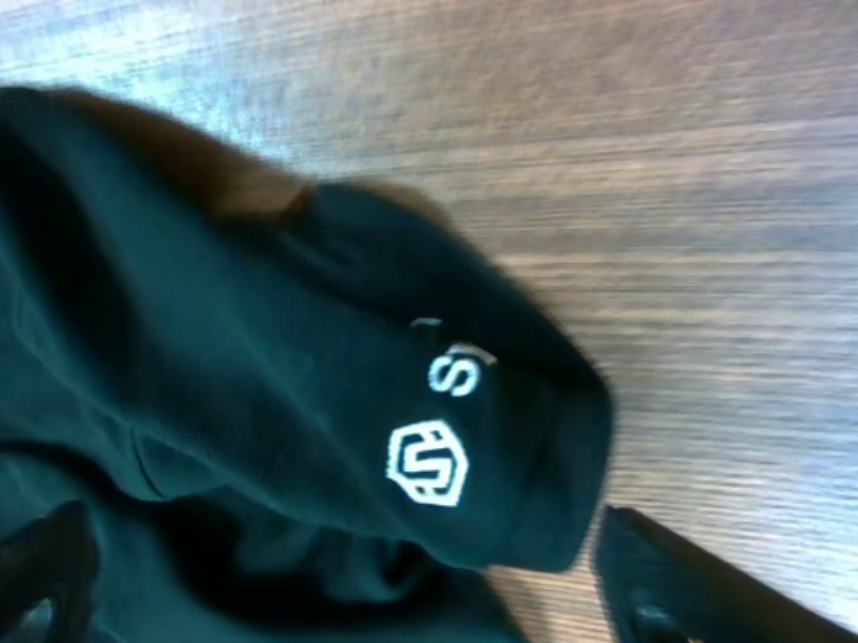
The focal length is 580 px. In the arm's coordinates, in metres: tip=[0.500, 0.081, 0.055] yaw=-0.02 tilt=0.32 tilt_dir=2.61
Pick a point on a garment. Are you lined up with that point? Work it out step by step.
Garment: at (313, 411)
Where the gripper would land: (389, 461)
Error right in the image: about -0.017 m
Error up in the image: about 0.008 m
Image right, in the arm's axes = (cos(yaw), sin(yaw)) = (cos(-0.02), sin(-0.02)) = (1.000, -0.020)
Image up, in the arm's axes = (-sin(yaw), cos(yaw)) = (0.020, 1.000)
Move = error right * image right + error up * image up = -0.017 * (1.000, -0.020) + 0.008 * (0.020, 1.000) = (-0.017, 0.008) m
Target = tip + move = (0.500, 0.081) + (-0.017, 0.008) = (0.483, 0.089) m
Length of the move = sqrt((-0.017)^2 + 0.008^2) = 0.019 m
Lined up (within 0.02 m)? 0.019 < 0.02, so yes
